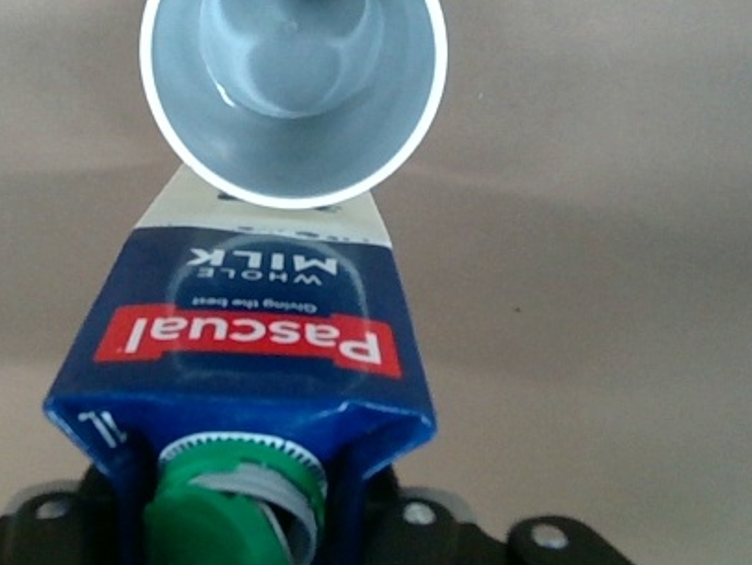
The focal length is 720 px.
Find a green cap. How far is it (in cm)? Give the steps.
Position in the image: (229, 552)
Edges: (145, 537), (318, 537)
Size in pixels = 318 - 145 = 173 px
Actual size ≈ 2.8 cm
Distance = focal length · actual size / size in pixels = 720 · 2.8 / 173 = 11.7 cm
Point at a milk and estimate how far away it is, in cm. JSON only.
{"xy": [253, 354], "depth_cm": 13.4}
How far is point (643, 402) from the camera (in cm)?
33.7
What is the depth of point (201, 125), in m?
0.226
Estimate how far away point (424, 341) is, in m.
0.325
